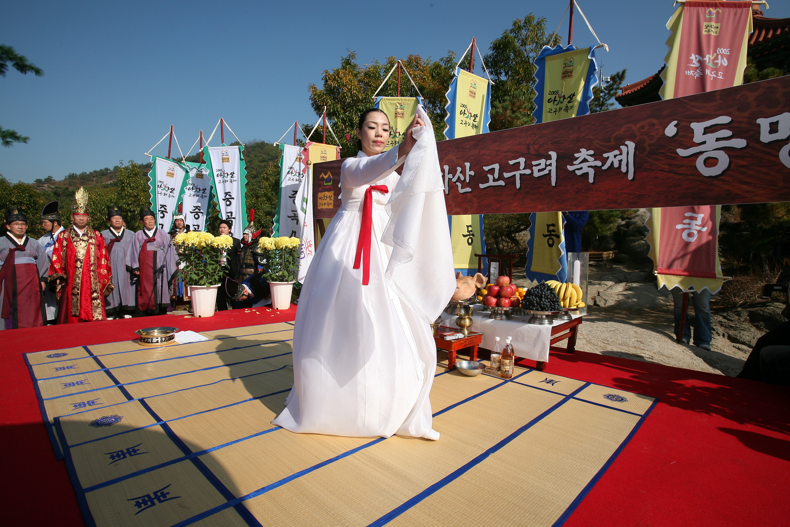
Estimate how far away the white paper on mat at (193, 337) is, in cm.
425.4
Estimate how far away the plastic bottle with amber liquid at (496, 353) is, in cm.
342.8
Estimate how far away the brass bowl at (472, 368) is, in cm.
335.4
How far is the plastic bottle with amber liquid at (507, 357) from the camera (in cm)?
331.6
